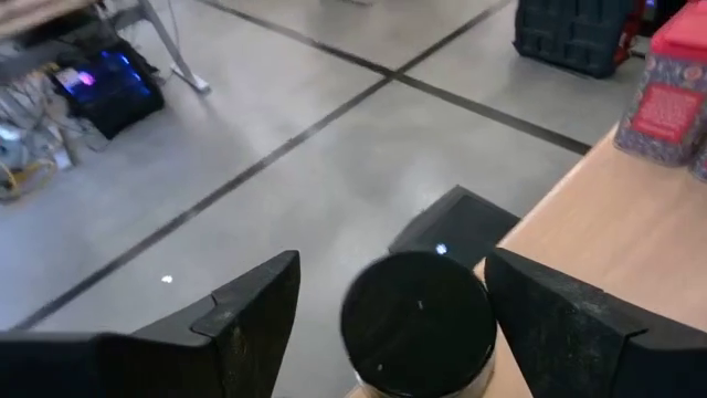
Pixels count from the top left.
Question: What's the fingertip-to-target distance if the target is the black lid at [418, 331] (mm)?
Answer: 21

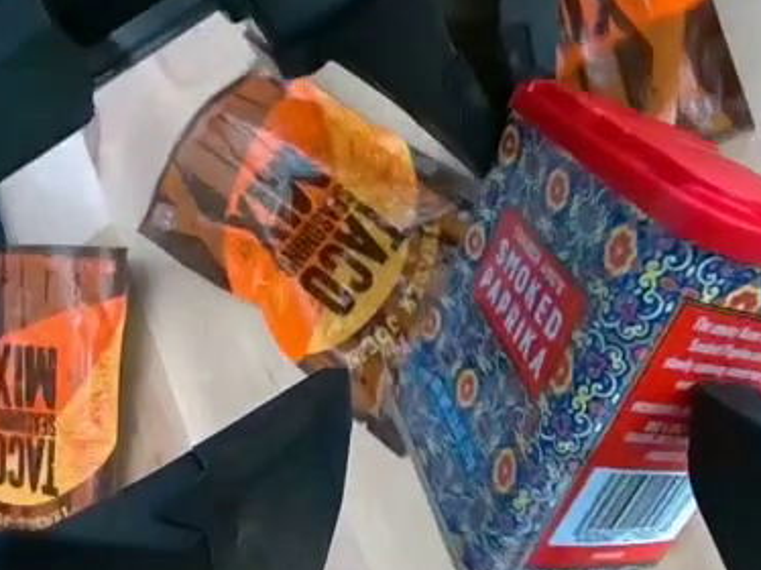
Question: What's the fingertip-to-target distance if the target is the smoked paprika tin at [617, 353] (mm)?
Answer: 20

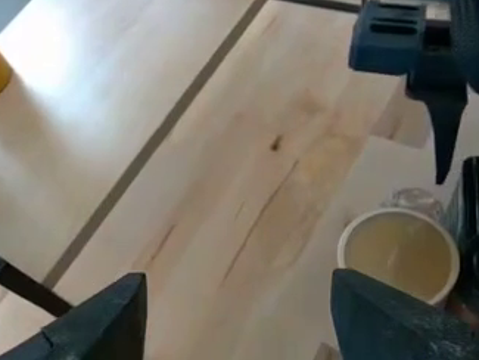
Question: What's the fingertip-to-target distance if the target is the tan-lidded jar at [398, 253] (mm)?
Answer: 170

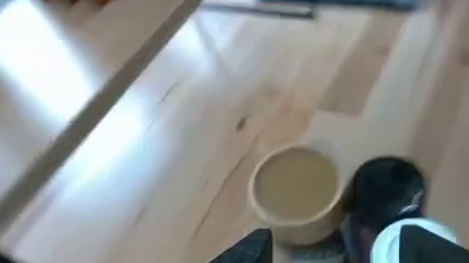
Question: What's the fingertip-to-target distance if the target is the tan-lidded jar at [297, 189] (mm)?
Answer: 137

